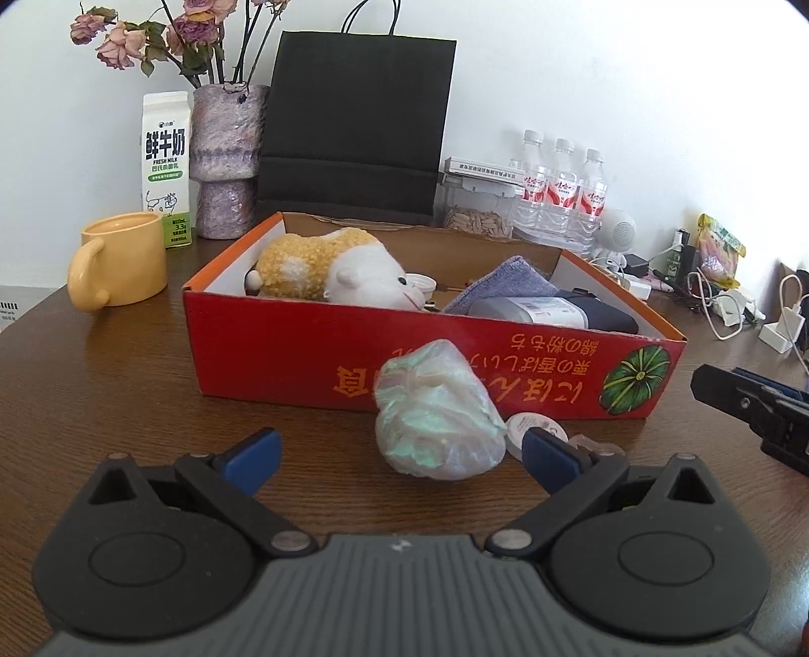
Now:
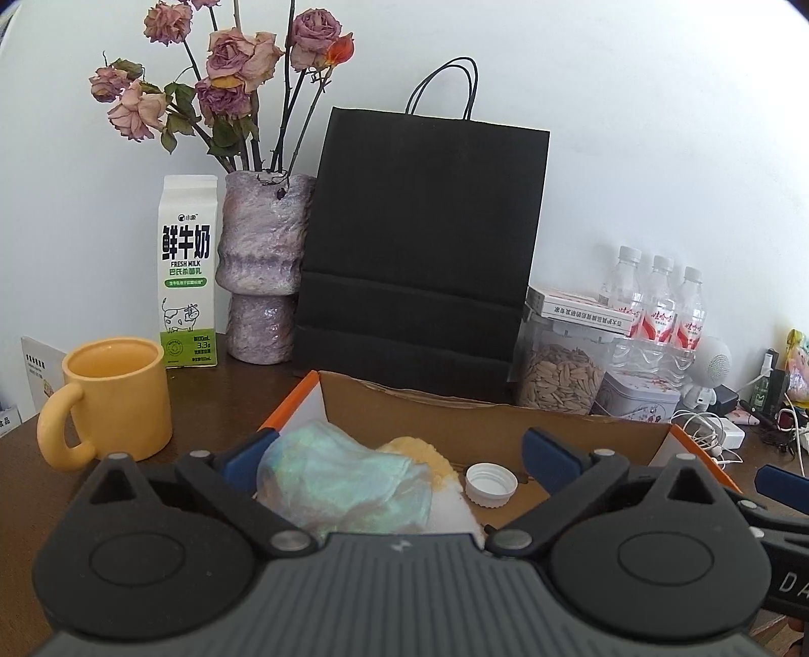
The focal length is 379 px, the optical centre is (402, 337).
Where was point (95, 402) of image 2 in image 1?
[112, 253]
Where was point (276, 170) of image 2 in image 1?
[237, 81]
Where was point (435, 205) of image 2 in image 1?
[365, 98]
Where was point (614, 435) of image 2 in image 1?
[513, 254]
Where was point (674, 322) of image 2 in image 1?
[577, 191]
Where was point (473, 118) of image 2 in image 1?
[396, 33]
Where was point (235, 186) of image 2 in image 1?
[203, 97]
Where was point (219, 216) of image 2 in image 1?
[190, 122]
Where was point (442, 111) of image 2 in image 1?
[371, 30]
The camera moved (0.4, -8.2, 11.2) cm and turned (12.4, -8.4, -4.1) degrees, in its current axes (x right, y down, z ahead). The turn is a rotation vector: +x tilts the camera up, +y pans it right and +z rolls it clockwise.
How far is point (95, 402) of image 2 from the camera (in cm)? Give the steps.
Same point in image 1: (112, 253)
Lens distortion: too large to triangulate
Depth ≈ 20.6 cm
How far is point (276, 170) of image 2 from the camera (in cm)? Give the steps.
Same point in image 1: (237, 81)
Lens distortion: too large to triangulate
Depth ≈ 39.9 cm
